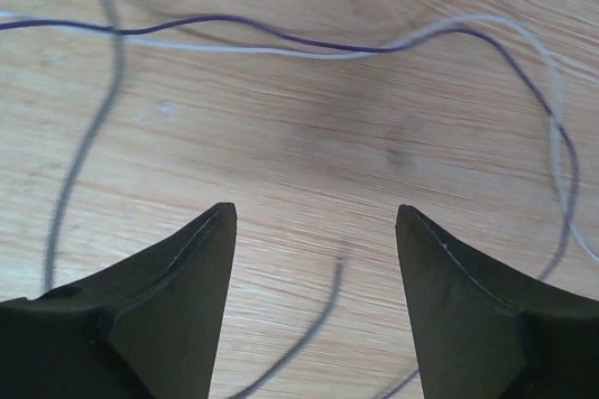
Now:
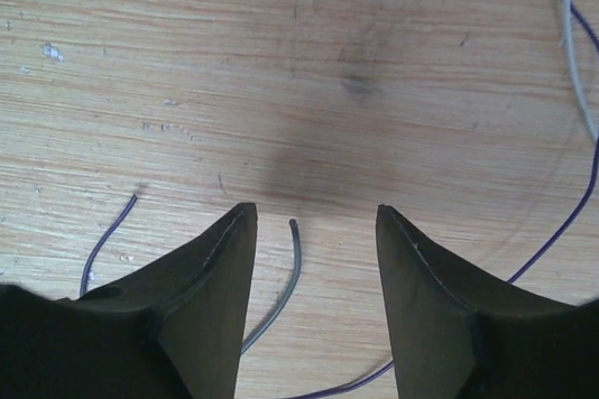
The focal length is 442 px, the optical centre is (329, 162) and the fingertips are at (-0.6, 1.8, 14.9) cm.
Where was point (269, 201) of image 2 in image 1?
[315, 242]
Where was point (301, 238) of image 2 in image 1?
[336, 275]
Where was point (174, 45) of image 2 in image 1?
[262, 113]
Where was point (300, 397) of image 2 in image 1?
out of view
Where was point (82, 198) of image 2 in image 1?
[162, 228]
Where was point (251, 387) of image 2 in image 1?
out of view
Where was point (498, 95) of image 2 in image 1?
[496, 175]
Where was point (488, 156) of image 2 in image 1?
[485, 220]
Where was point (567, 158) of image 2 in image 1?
[542, 227]
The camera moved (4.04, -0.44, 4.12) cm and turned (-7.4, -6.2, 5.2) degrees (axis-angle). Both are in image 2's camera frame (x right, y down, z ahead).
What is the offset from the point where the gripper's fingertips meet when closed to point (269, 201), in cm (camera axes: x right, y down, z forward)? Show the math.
In image 1: (315, 242)
Lens distortion: small
With the camera's turn undone = (315, 242) rotated by (7.4, 6.2, -5.2) degrees = (367, 183)
Shift in x = 367 - 269 = 98 px
Pixels from centre = 367 - 329 = 38 px
Depth = (focal length * move right - pixels from centre * move ahead) / shift = (442 * 4.04 - 38 * 4.12) / 98 = (1785.68 - 156.56) / 98 = 1629.12 / 98 = 16.6 cm
Right of the camera = (x - centre x) * depth / focal length = (269 - 329) * 16.6 / 442 = -2.3 cm
Down from the camera = (y - centre y) * depth / focal length = (201 - 162) * 16.6 / 442 = 1.5 cm
Offset = (right, down, depth) - fingertips = (-2.3, 1.5, 16.6) - (-0.6, 1.8, 14.9) = (-1.7, -0.3, 1.7) cm
Would the fingertips close on that exact spot? maybe
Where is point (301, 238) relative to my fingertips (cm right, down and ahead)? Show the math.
In image 1: (336, 275)
Lens distortion: small
With the camera's turn undone = (336, 275) rotated by (7.4, 6.2, -5.2) degrees = (391, 213)
Shift in x = 391 - 301 = 90 px
Pixels from centre = 391 - 329 = 62 px
Depth = (focal length * move right - pixels from centre * move ahead) / shift = (442 * 4.04 - 62 * 4.12) / 90 = (1785.68 - 255.44) / 90 = 1530.24 / 90 = 17.0 cm
Right of the camera = (x - centre x) * depth / focal length = (301 - 329) * 17.0 / 442 = -1.1 cm
Down from the camera = (y - centre y) * depth / focal length = (238 - 162) * 17.0 / 442 = 2.9 cm
Offset = (right, down, depth) - fingertips = (-1.1, 2.9, 17.0) - (-0.6, 1.8, 14.9) = (-0.5, 1.1, 2.1) cm
Would the fingertips close on that exact spot? no
